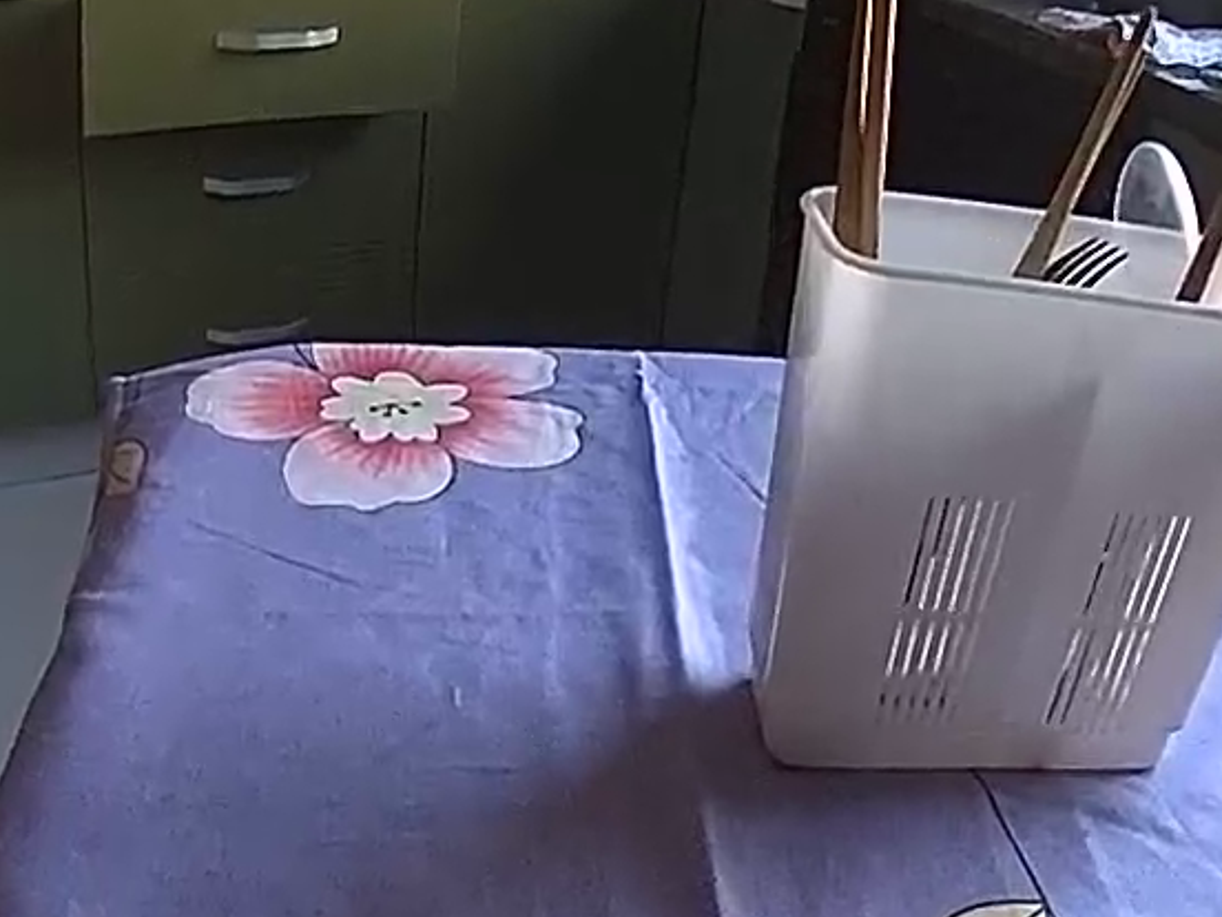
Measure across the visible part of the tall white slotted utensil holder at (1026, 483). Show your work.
Physical span ≈ 16.2 cm
Edges: (1007, 766), (1077, 219)
Apparent span = √((1077 − 1007)² + (766 − 219)²) = 551 px
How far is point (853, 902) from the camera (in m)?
0.356
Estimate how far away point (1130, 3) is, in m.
1.366
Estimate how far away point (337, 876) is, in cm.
34.0
